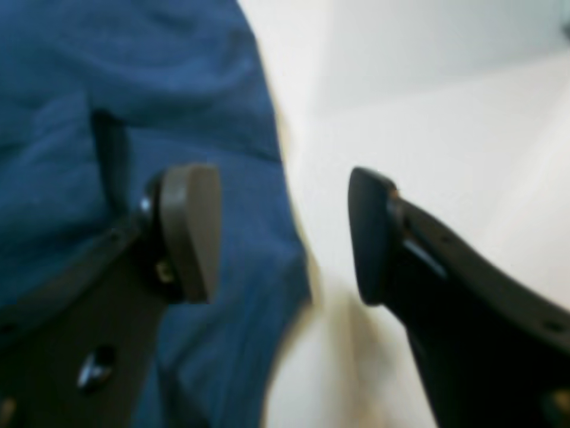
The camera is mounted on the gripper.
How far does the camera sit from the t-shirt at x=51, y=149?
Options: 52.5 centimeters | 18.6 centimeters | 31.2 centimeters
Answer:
18.6 centimeters
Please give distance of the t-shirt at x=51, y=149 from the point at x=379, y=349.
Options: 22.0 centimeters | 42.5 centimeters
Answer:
22.0 centimeters
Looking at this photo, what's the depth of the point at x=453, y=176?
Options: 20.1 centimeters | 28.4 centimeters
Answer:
20.1 centimeters
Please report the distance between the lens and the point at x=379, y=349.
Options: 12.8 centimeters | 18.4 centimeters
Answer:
18.4 centimeters
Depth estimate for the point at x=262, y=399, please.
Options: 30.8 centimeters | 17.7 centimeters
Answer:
17.7 centimeters
